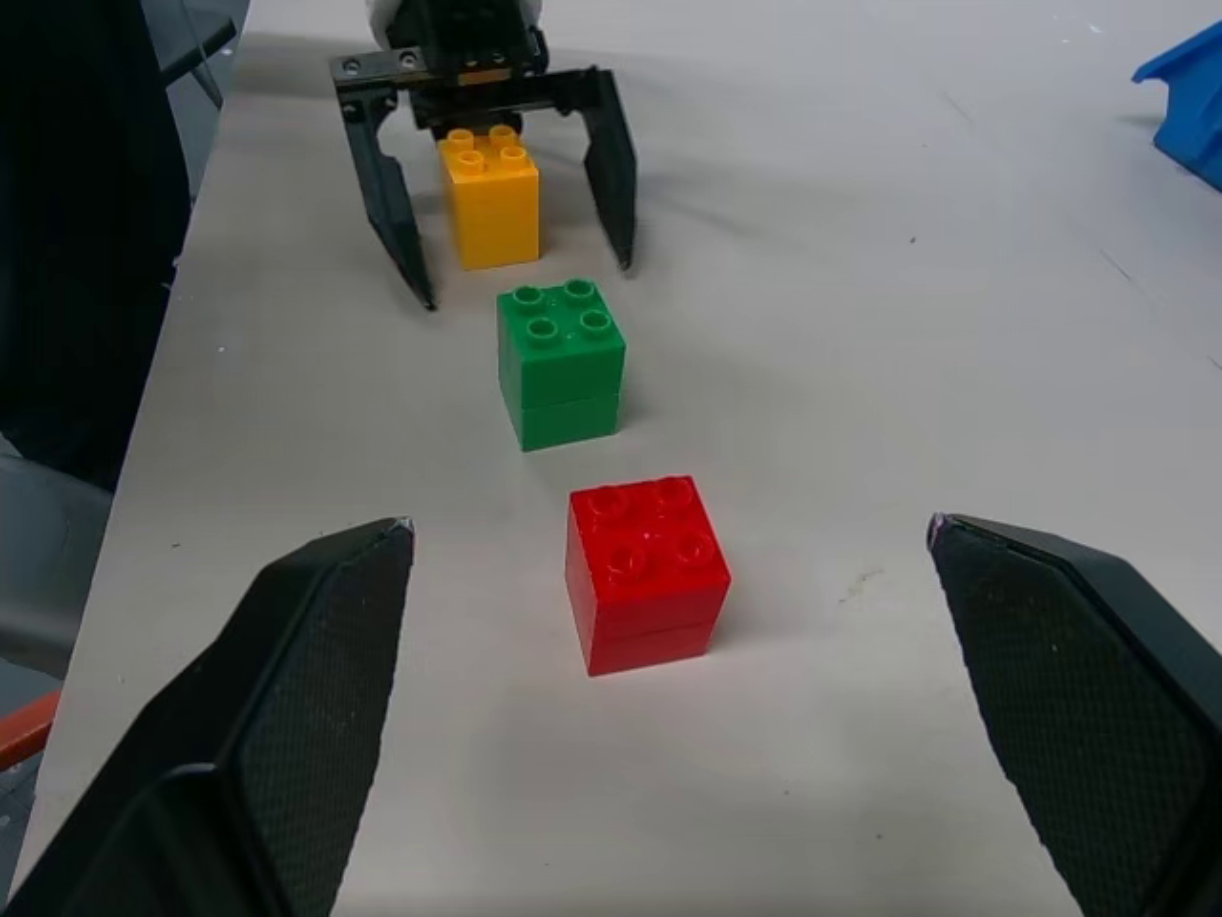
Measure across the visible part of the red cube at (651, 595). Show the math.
Actual size ≈ 4.2 cm
Endpoints: (630, 483), (664, 661)
Size in the image = √((664 - 630)² + (661 - 483)²) = 181 px
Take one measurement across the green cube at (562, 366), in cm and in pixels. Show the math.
Actual size ≈ 4.3 cm
Endpoints: (551, 288), (573, 440)
Size in the image = √((573 - 551)² + (440 - 288)²) = 154 px
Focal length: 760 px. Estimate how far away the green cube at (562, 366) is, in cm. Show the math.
Distance from the camera = focal length × actual size / size in the image = 760 × 4.3 / 154 = 21.2 cm
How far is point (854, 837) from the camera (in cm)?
15.3
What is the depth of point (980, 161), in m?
0.366
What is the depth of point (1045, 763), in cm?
7.8
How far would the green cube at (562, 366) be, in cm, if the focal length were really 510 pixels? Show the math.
Distance from the camera = focal length × actual size / size in the image = 510 × 4.3 / 154 = 14.2 cm
